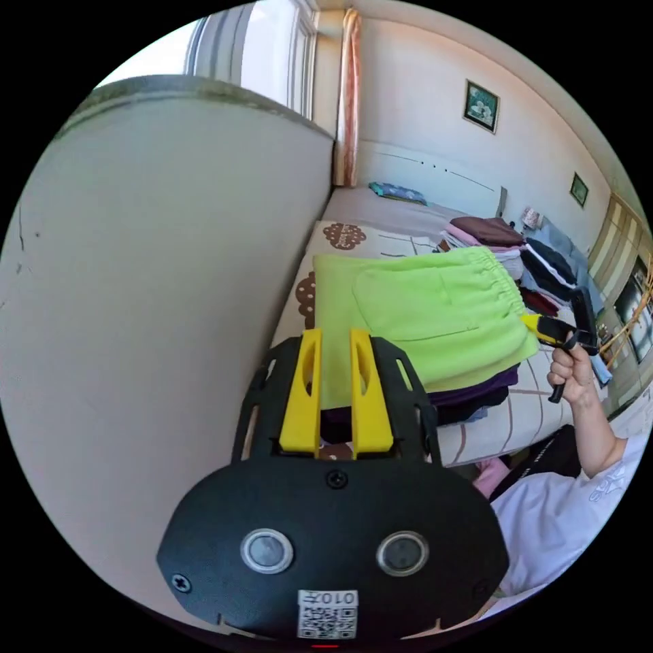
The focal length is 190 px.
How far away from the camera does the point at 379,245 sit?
1044 millimetres

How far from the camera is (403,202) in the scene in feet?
5.876

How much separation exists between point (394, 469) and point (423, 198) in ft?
9.204

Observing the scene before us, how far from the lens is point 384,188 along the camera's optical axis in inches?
72.88

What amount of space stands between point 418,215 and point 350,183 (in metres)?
0.912

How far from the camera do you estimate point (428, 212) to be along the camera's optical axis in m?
1.677

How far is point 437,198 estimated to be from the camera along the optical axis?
6.556 ft

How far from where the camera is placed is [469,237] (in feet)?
2.354

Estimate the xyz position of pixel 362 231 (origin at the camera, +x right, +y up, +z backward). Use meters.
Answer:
(0.223, 0.665, -1.142)

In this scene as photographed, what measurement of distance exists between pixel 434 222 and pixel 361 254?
119.4cm

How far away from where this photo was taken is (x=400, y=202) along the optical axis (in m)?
1.772

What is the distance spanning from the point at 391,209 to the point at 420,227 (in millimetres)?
420

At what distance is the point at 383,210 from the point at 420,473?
195.2 cm

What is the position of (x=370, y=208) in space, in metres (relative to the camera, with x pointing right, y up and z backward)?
(0.392, 1.155, -1.529)

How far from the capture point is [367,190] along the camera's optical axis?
1966 mm

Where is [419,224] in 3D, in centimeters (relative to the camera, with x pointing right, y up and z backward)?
(79.9, 94.6, -140.3)

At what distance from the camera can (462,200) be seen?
1910mm
